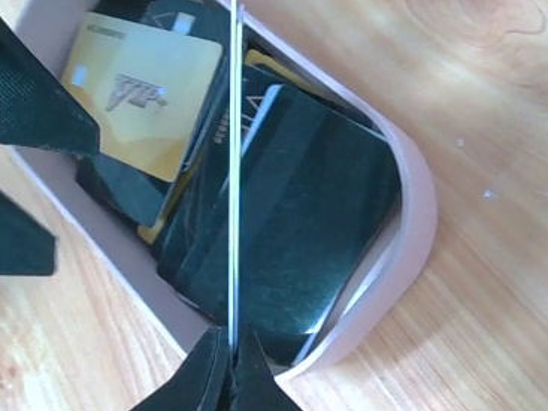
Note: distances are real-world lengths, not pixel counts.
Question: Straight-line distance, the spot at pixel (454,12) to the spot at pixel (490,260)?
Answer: 8.6 cm.

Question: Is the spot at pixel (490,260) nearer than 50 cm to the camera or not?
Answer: Yes.

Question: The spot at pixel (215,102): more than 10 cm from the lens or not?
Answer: Yes.

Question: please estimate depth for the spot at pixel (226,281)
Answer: 23.2 cm.

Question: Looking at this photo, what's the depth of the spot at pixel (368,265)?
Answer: 21.8 cm.

